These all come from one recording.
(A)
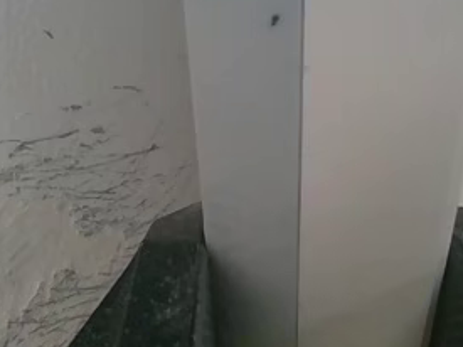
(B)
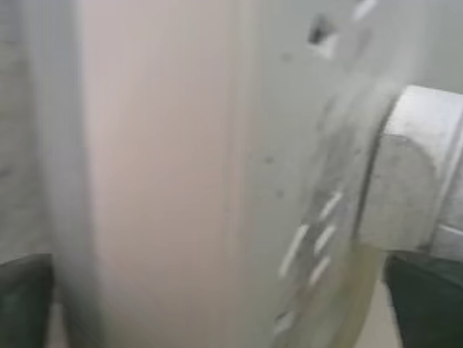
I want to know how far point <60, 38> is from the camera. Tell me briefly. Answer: 67 mm from the camera.
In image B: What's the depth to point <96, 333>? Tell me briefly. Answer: It's roughly 84 mm from the lens.
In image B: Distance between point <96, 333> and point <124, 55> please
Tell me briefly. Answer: Straight line: 39 mm.
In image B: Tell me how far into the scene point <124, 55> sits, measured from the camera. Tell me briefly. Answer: 63 mm or so.
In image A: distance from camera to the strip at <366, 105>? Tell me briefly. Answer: Its depth is about 63 mm.
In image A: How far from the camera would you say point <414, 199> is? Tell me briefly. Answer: Point <414, 199> sits about 69 mm away.
